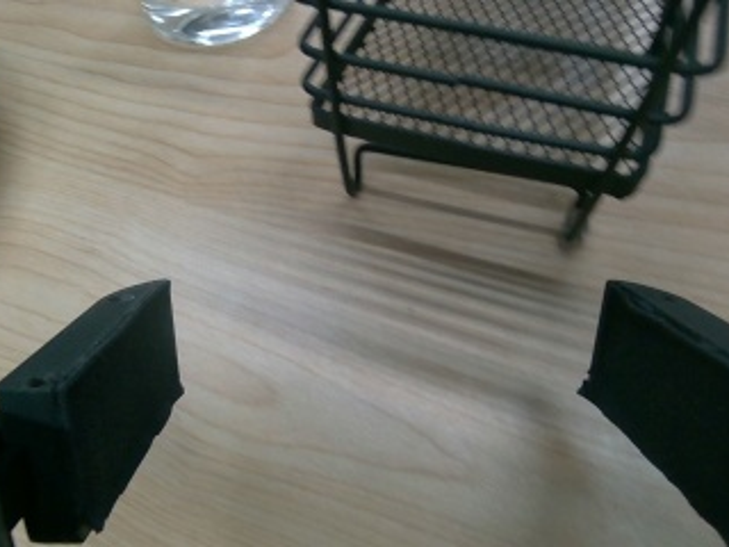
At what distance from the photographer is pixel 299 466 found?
0.11 m

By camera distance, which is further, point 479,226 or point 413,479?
point 479,226

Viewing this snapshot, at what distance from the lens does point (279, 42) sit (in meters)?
0.19

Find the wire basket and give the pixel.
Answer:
[511,92]

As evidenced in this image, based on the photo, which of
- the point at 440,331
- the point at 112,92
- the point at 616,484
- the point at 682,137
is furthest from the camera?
the point at 112,92

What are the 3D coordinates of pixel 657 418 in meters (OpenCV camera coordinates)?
(0.045, 0.022, 0.078)

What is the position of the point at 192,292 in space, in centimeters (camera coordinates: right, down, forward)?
(-4.9, 0.5, 13.7)

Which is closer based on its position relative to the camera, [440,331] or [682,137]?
[440,331]

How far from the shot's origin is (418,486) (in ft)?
0.36

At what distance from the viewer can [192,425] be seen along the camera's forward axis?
11.8 centimetres

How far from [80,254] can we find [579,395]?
143 millimetres

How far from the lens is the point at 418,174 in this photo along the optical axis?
154 mm

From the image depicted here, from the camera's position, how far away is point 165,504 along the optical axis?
0.11m

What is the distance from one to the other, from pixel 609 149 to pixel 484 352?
0.05 metres

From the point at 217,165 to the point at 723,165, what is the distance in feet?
0.51

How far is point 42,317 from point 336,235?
8.7 cm

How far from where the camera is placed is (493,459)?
4.36 inches

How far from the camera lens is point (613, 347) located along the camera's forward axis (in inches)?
3.43
